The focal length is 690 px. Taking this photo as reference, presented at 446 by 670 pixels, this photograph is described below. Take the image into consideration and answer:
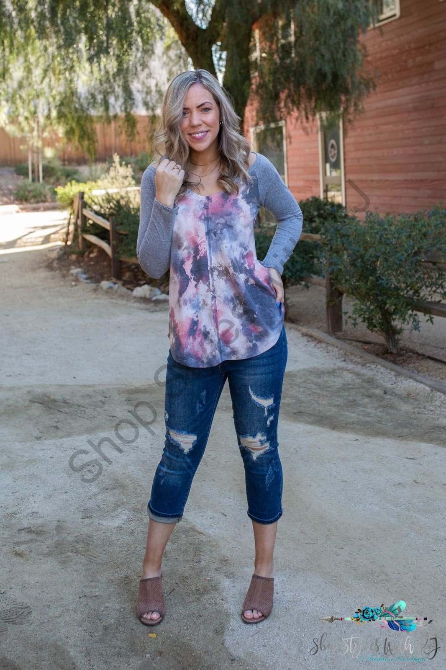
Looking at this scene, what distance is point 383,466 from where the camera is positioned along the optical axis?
3525mm

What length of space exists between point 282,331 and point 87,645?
1166mm

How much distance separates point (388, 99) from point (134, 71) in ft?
13.1

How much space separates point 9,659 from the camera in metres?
2.08

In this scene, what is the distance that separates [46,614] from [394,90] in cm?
1005

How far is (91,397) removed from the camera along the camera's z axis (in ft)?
15.3

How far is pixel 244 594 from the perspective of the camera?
2.41 m

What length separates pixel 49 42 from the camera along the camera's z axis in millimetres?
9336

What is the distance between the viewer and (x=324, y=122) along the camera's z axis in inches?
417

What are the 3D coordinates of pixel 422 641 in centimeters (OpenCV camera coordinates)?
(63, 96, 216)

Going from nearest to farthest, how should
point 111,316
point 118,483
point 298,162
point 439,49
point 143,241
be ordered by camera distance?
point 143,241, point 118,483, point 111,316, point 439,49, point 298,162

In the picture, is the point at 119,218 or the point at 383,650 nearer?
the point at 383,650

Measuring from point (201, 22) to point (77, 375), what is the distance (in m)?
6.17

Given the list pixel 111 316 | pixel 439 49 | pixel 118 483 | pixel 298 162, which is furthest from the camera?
pixel 298 162

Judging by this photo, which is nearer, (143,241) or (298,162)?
(143,241)

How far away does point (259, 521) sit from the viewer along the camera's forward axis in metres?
2.30

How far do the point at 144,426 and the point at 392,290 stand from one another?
7.33 feet

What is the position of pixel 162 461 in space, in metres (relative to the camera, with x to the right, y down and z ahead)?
(-0.20, 0.41, 2.24)

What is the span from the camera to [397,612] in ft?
7.54

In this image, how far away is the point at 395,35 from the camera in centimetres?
1038

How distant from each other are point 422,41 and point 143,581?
9.58m

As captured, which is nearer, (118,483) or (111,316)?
(118,483)

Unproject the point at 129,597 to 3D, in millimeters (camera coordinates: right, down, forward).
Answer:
(-327, 916, 2400)
